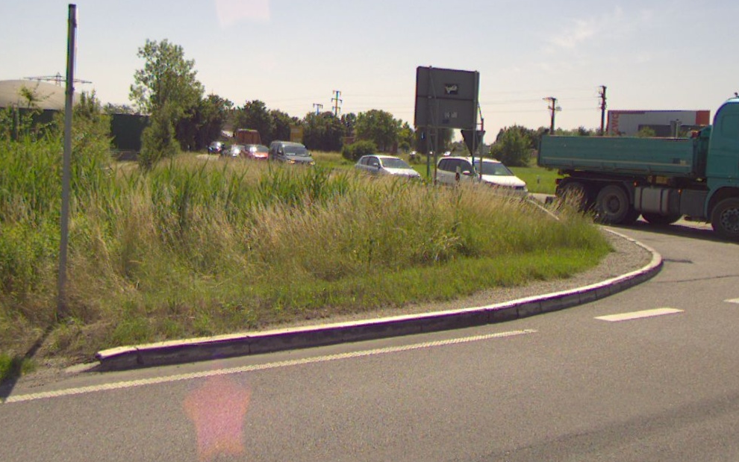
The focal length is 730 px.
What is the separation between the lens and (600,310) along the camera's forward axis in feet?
29.1

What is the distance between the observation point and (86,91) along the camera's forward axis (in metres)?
45.1

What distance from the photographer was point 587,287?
9966 millimetres

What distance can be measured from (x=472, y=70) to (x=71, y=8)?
16.9 m

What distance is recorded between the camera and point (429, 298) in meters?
8.19

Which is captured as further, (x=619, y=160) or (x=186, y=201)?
(x=619, y=160)

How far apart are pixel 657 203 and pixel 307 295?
15.9 m

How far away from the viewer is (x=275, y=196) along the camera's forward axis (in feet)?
37.8

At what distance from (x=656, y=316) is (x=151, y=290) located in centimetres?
553

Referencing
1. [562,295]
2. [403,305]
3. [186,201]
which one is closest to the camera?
[403,305]

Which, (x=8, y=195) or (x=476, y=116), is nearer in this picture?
(x=8, y=195)

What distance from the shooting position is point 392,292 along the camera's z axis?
8.04 meters

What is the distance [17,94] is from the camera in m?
16.6

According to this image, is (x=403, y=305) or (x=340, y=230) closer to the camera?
(x=403, y=305)

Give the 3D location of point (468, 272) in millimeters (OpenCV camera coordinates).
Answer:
(1177, 472, 9397)

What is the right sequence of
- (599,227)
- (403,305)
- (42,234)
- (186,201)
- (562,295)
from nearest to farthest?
(403,305) → (42,234) → (562,295) → (186,201) → (599,227)

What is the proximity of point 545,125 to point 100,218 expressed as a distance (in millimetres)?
17663

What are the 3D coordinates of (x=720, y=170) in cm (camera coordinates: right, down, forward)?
(849, -149, 1952)

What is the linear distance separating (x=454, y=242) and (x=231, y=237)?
3.72 metres

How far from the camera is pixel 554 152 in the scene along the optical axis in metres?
23.7

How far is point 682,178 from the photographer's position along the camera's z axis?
2121 cm

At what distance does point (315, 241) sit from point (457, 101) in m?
12.8

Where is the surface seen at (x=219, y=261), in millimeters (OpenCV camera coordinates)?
(-1996, 395, 9575)
